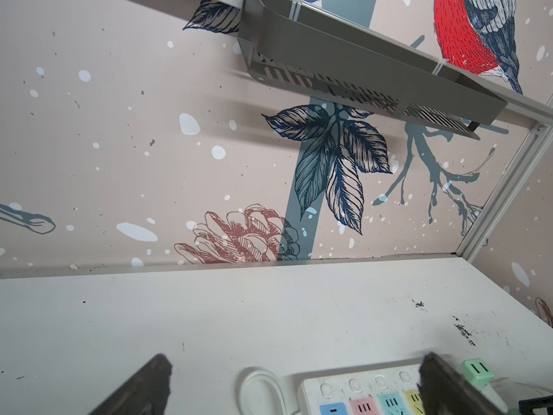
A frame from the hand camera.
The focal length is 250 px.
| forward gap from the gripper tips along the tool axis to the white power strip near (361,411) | 0.119 metres. |
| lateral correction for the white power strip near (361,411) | Right. |
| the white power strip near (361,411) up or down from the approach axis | Down. |
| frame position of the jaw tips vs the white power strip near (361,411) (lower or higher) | Higher. |
